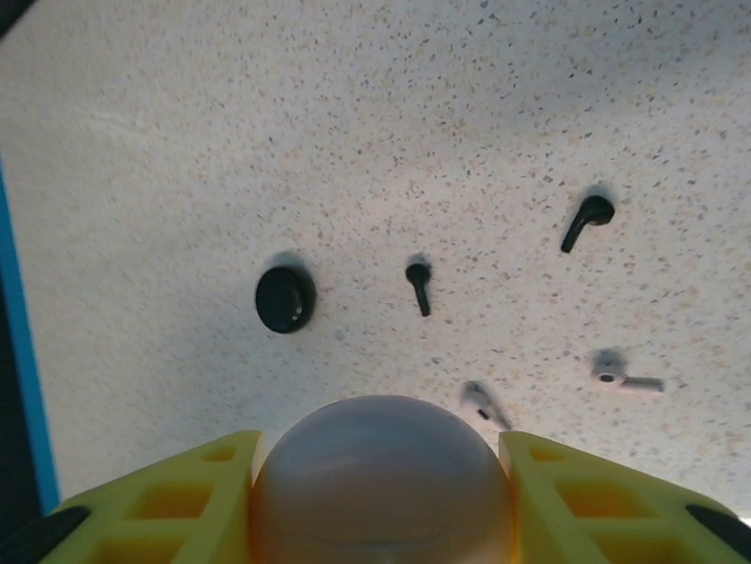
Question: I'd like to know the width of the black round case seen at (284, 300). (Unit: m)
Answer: about 0.045 m

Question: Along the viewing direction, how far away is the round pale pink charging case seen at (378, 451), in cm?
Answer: about 7.4 cm

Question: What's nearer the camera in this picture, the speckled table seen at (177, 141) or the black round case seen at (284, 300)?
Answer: the black round case

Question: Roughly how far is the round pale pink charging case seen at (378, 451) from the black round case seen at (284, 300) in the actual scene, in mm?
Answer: about 254 mm

